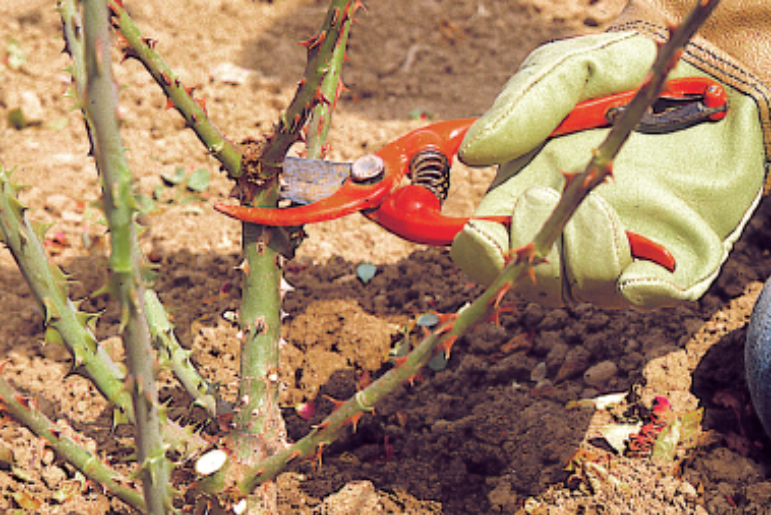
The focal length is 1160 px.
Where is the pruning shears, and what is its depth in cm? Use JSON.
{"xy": [426, 172], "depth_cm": 47.2}
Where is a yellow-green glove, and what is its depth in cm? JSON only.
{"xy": [639, 188], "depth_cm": 45.8}
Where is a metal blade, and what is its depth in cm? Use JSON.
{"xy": [310, 180], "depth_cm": 46.3}
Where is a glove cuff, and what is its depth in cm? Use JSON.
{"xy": [753, 92], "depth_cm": 46.7}
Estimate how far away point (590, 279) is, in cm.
43.6
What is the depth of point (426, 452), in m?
0.53
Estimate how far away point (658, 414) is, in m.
0.51
